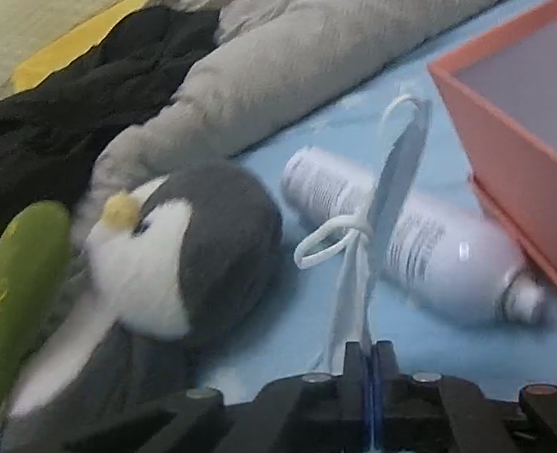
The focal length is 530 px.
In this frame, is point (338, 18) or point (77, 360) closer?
point (77, 360)

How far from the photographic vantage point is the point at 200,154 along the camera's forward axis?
1.816ft

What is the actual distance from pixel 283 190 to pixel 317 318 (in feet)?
0.371

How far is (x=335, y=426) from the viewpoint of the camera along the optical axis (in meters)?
0.092

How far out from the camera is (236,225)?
0.349 meters

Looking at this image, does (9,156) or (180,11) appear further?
(180,11)

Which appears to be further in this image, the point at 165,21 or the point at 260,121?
the point at 165,21

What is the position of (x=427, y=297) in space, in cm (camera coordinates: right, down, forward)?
(8.1, 3.9, 28.0)

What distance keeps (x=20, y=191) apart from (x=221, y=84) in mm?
247

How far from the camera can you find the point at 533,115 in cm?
30.1

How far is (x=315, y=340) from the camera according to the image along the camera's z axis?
33.6cm

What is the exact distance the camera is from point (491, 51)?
0.276 meters

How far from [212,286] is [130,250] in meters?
0.061

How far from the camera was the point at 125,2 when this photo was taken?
1.601 meters

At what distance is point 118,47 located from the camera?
84.2 cm

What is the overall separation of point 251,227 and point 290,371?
9.7 cm

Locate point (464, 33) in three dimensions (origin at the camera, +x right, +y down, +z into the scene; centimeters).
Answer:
(19.5, -21.1, 52.0)
